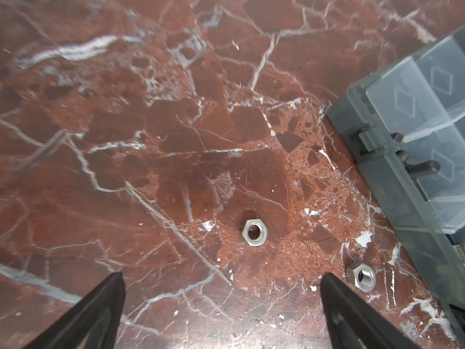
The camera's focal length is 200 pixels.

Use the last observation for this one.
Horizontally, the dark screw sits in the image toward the right.
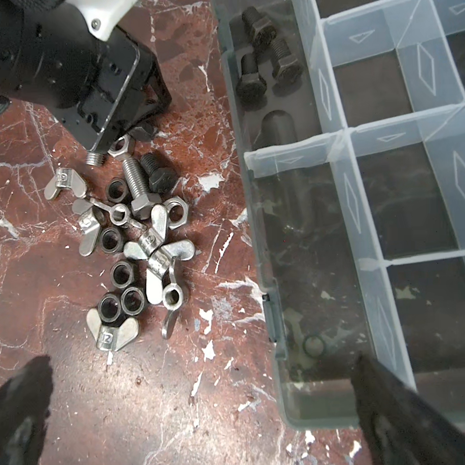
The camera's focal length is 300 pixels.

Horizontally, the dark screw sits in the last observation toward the left.
